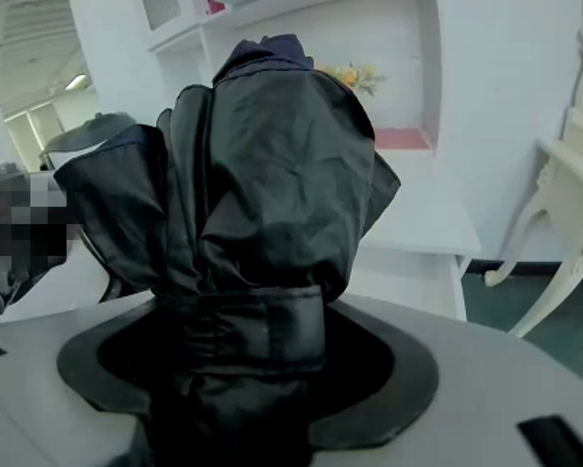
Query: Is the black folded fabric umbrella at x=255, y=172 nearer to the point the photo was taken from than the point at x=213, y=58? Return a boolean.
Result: true
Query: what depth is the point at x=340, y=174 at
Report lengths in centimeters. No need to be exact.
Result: 8 centimeters
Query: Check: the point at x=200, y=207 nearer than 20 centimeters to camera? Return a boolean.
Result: true
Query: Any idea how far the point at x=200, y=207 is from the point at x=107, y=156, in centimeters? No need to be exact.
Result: 4 centimeters
